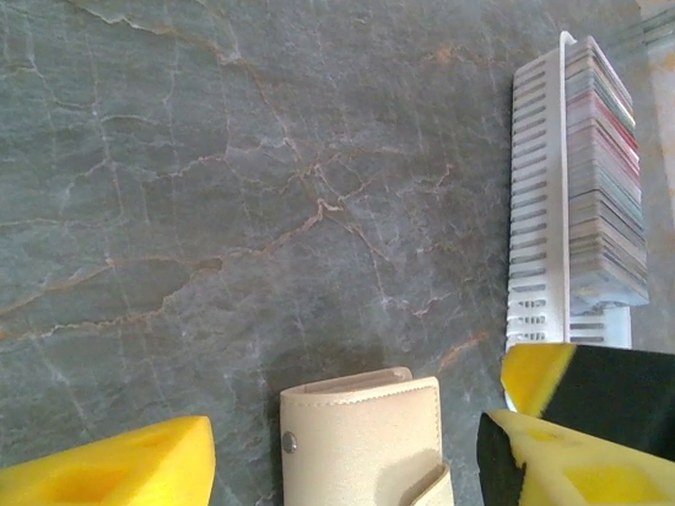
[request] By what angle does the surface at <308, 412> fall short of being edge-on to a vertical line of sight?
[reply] About 45°
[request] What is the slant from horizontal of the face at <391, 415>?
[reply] About 2°
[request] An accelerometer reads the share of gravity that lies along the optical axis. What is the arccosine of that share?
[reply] About 45°
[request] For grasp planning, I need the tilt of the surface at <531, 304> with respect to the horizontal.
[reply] About 86°
